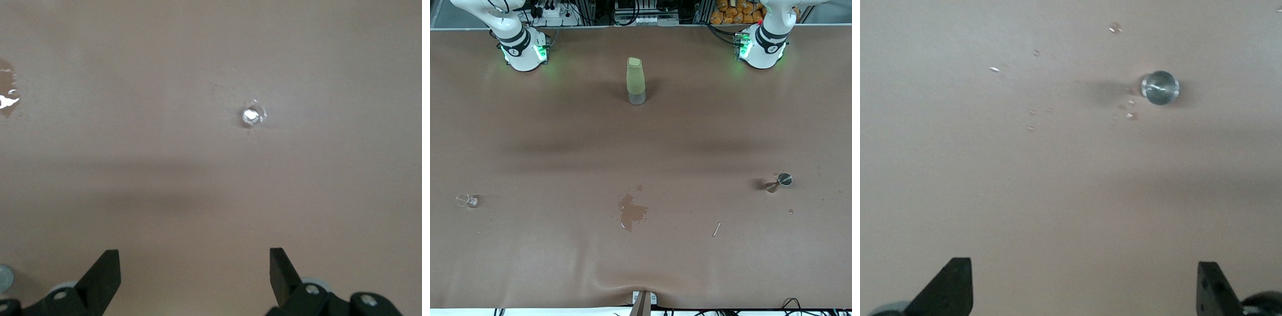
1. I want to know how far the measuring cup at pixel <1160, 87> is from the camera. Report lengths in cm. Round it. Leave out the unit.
62
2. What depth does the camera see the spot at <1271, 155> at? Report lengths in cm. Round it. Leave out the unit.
63
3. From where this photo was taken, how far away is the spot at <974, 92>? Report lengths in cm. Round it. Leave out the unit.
65
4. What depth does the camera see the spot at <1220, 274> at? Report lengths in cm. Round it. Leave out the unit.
16
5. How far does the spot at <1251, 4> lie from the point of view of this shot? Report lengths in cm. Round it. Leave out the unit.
58
